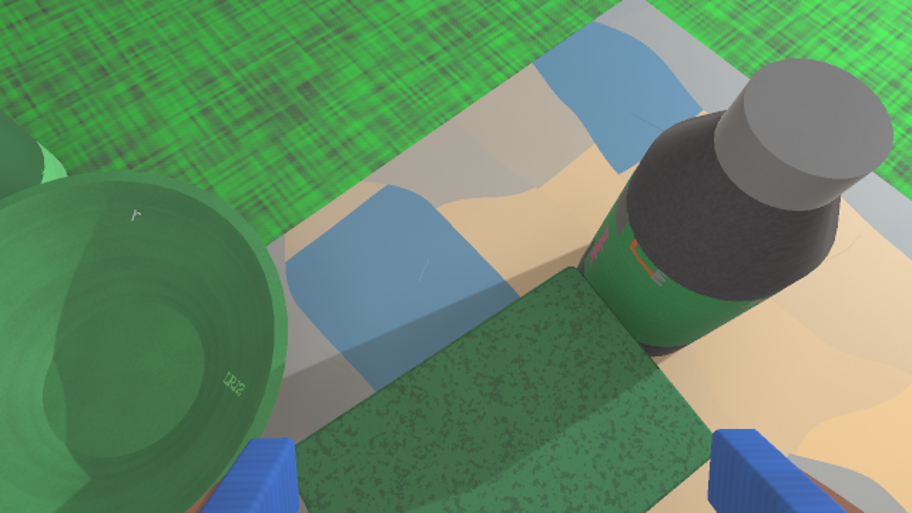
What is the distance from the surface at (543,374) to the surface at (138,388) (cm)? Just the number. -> 13.6
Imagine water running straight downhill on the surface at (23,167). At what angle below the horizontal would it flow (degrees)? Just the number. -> 90
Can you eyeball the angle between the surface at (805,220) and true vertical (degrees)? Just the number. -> 31
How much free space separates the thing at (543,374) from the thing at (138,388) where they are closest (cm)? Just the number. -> 1.0
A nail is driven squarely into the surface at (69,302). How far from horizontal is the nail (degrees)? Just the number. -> 48
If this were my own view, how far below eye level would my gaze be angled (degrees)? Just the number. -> 67
